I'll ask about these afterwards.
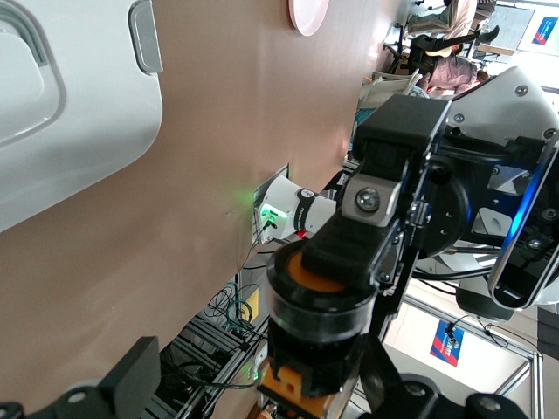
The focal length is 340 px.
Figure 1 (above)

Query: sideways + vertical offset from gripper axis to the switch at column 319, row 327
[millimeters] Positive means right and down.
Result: 23, -26
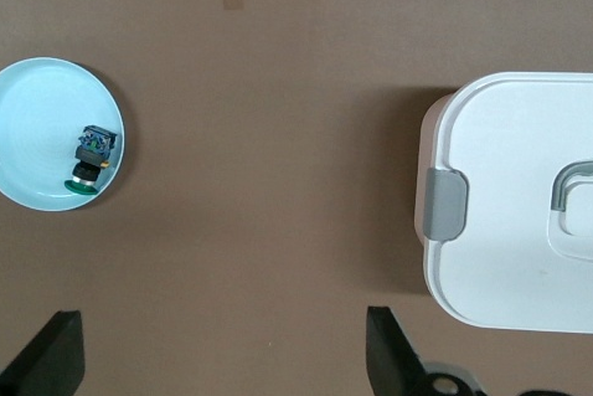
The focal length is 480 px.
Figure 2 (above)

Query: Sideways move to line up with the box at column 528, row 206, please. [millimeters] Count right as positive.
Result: 251
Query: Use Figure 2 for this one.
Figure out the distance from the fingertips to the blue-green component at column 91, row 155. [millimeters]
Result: 437
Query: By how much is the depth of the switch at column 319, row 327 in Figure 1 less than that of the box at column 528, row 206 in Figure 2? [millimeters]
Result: 310
